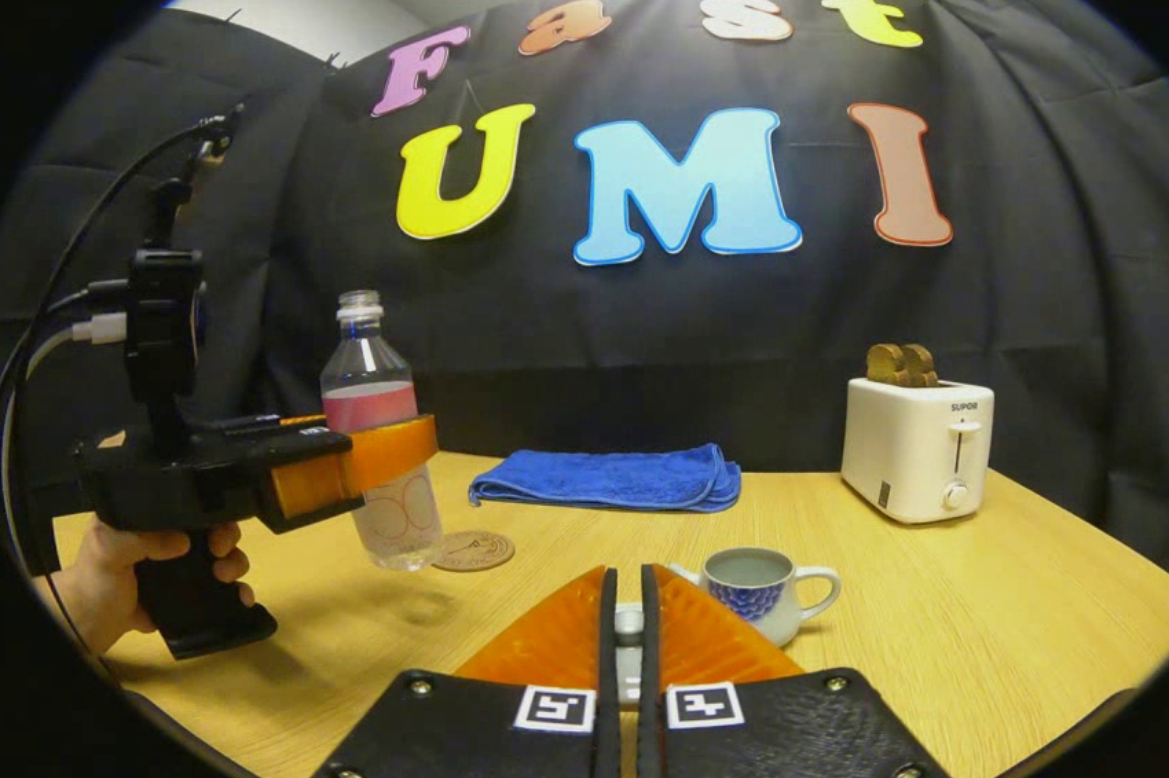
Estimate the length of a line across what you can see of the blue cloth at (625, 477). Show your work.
Actual size ≈ 35.2 cm
Edges: (476, 477), (740, 477)
Size in pixels = 740 - 476 = 264 px
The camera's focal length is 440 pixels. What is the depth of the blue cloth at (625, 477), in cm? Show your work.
Depth = focal length · actual size / size in pixels = 440 · 35.2 / 264 = 58.7 cm
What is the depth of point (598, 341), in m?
0.677
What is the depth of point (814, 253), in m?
0.596
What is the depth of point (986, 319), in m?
0.537
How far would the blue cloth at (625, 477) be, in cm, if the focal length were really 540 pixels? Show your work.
Depth = focal length · actual size / size in pixels = 540 · 35.2 / 264 = 72.0 cm
